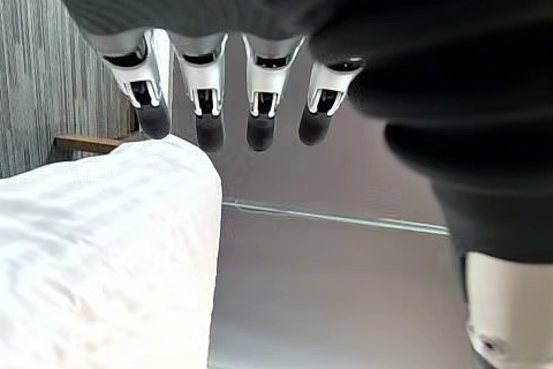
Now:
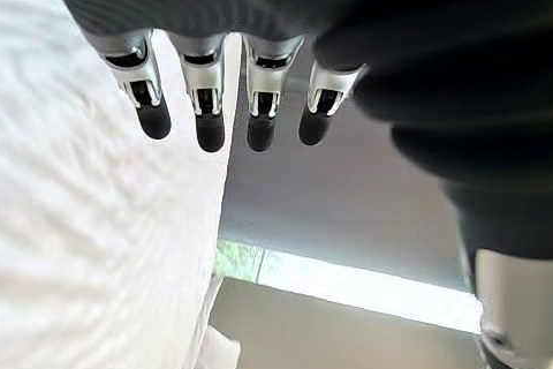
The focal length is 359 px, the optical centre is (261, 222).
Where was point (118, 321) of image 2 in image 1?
out of view
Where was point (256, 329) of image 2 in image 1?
out of view
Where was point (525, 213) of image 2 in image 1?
on the gripper
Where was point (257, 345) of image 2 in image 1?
out of view
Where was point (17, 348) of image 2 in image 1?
out of view
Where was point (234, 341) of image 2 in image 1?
out of view
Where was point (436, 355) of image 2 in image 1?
out of view
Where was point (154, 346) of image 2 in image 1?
out of view
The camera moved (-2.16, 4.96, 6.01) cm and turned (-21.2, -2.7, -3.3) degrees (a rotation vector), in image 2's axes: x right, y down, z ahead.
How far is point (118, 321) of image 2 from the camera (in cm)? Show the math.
In image 1: out of view, so can't triangulate
Depth by eye ≈ 49.9 cm
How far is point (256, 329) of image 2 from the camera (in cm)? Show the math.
In image 1: out of view, so can't triangulate
Depth by eye ≈ 125.0 cm
